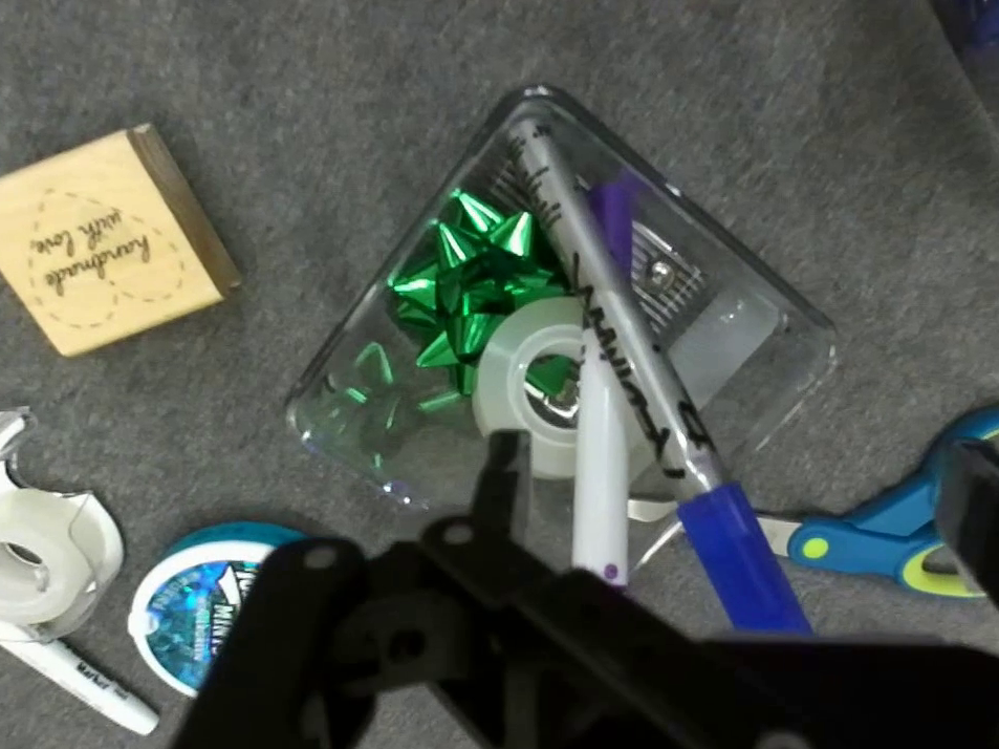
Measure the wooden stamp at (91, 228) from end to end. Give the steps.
Real size ~ 5.2 cm
Edges: (61, 153), (135, 333)
Apparent size = sqrt((135 - 61)**2 + (333 - 153)**2) = 195 px
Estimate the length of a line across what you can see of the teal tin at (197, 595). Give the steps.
Real size ~ 6.6 cm
Edges: (148, 666), (250, 522)
Apparent size = sqrt((250 - 148)**2 + (666 - 522)**2) = 176 px
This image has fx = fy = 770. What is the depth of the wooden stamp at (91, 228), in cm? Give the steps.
Distance = focal length * real size / apparent size = 770 * 5.2 / 195 = 20.5 cm
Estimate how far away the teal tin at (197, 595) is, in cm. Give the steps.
Distance = focal length * real size / apparent size = 770 * 6.6 / 176 = 28.9 cm
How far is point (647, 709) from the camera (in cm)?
7.5
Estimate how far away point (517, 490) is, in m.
0.132
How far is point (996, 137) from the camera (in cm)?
24.7
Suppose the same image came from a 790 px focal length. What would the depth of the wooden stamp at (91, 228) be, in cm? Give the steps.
Distance = focal length * real size / apparent size = 790 * 5.2 / 195 = 21.1 cm
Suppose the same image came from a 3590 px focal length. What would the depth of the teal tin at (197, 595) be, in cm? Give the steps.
Distance = focal length * real size / apparent size = 3590 * 6.6 / 176 = 134.6 cm
